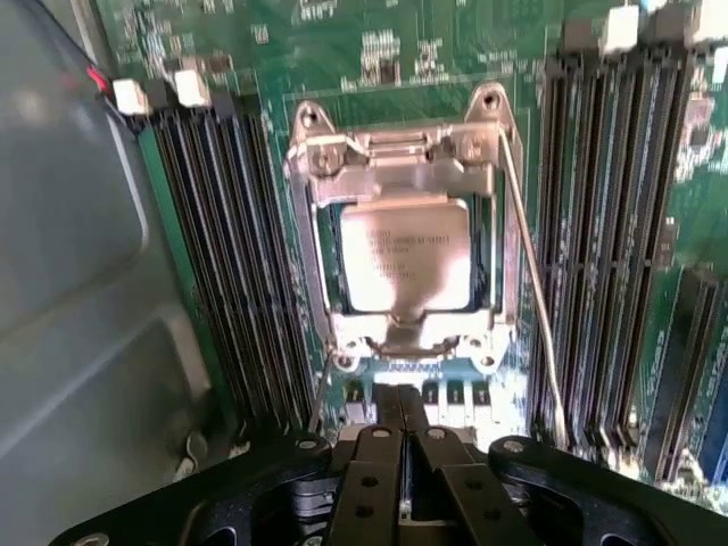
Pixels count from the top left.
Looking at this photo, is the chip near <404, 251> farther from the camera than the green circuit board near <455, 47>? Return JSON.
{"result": true}
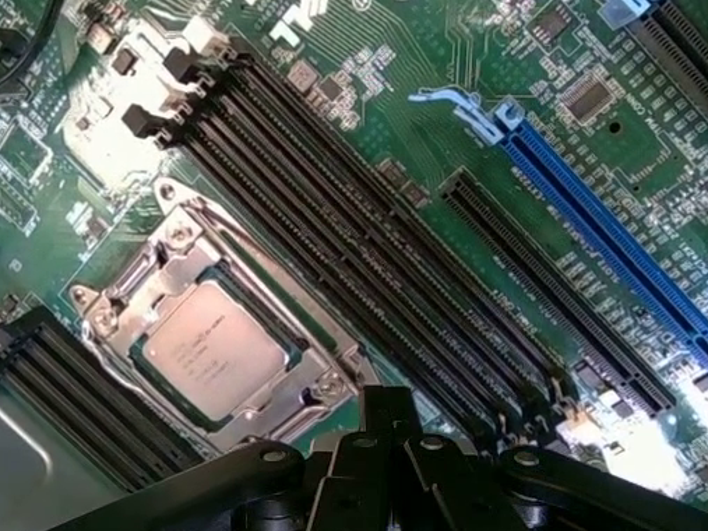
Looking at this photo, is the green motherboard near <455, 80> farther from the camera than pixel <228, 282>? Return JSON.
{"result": false}
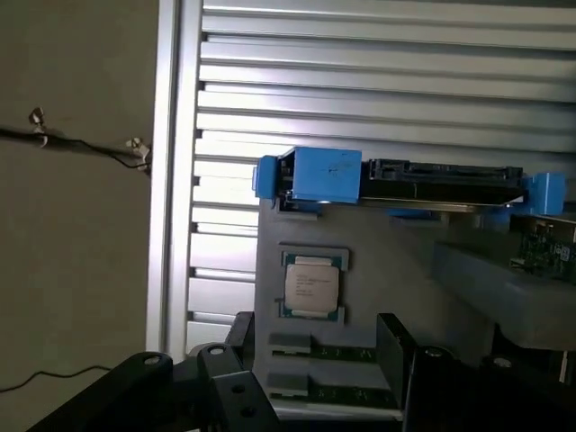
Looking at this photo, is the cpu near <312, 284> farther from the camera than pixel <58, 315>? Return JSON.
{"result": false}
